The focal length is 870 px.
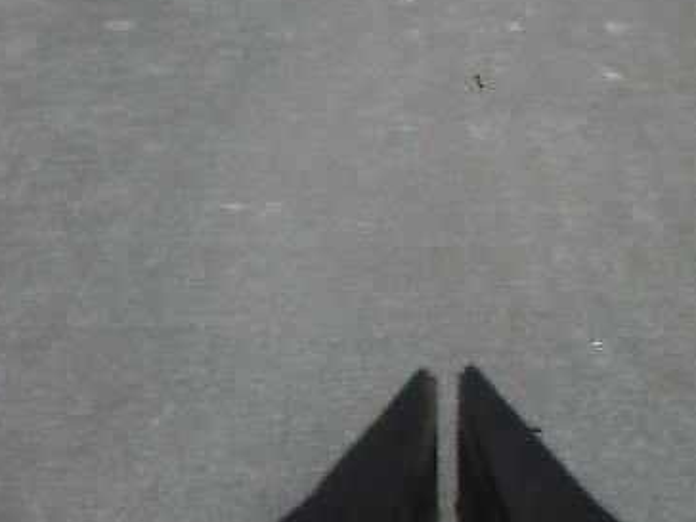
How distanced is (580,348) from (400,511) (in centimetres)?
22.4

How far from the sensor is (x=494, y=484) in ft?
0.29

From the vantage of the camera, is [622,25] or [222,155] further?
[622,25]

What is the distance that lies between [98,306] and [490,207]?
0.16 metres

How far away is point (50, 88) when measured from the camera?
0.47m

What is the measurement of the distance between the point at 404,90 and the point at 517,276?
0.543ft

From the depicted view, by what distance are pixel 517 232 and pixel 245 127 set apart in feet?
0.50

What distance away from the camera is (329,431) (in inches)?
10.85

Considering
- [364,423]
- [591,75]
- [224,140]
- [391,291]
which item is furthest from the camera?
[591,75]

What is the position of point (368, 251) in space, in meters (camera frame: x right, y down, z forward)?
(0.008, -0.004, 0.347)

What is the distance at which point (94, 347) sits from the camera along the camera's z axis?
31.1 cm

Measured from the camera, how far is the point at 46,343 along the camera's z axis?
1.028 feet

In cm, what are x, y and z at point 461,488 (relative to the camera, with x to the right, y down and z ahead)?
(1.4, 2.8, 11.0)

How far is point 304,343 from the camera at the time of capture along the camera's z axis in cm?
30.8

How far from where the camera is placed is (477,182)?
0.39 meters

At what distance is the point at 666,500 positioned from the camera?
24.9 centimetres

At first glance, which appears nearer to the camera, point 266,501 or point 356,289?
point 266,501

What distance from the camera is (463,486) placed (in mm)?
110

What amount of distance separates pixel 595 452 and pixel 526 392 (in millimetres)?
30

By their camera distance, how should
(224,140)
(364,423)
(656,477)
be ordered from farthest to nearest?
1. (224,140)
2. (364,423)
3. (656,477)

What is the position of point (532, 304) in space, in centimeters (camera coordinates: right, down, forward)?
(6.8, 1.7, 31.8)

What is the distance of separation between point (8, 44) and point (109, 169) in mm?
160

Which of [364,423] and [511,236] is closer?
[364,423]
